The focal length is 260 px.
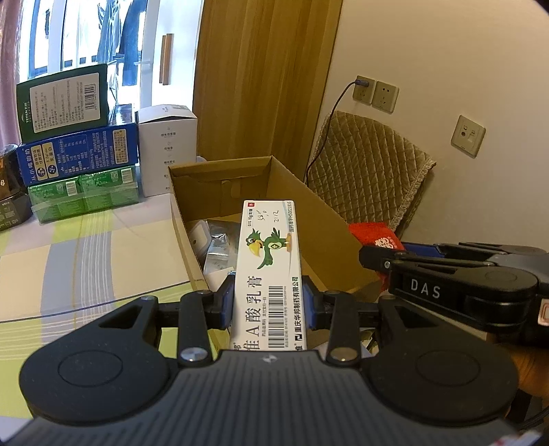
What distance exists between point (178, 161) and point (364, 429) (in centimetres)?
58.7

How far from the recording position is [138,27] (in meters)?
1.38

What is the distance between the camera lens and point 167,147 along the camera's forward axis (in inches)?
20.29

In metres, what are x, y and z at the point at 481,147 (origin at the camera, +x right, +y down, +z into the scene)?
(0.549, -0.185, 0.475)

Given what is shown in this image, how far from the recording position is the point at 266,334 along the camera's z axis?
11.9 cm

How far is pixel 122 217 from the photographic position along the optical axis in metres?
0.49

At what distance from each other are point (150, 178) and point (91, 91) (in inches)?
9.66

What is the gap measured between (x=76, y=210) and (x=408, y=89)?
0.93m

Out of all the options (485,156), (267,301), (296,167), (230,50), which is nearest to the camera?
(267,301)

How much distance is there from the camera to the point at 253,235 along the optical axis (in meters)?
0.17

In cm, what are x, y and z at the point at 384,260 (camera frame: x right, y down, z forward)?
(8.3, 3.0, 17.1)

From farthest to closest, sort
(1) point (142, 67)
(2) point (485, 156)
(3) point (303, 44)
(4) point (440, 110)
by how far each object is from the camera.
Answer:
(1) point (142, 67) → (3) point (303, 44) → (4) point (440, 110) → (2) point (485, 156)

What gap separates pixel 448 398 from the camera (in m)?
0.04

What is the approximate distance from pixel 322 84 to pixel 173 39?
59.7 centimetres

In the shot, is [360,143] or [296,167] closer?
[360,143]

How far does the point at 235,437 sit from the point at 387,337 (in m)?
0.06

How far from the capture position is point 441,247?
170 millimetres

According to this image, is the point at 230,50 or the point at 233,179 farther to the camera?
the point at 230,50

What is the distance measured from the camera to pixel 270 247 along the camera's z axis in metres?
0.16

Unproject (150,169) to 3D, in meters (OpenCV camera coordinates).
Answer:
(-0.266, -0.111, 0.523)

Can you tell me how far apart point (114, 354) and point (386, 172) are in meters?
0.76

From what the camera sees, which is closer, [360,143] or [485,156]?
[485,156]

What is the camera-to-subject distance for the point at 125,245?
428 millimetres
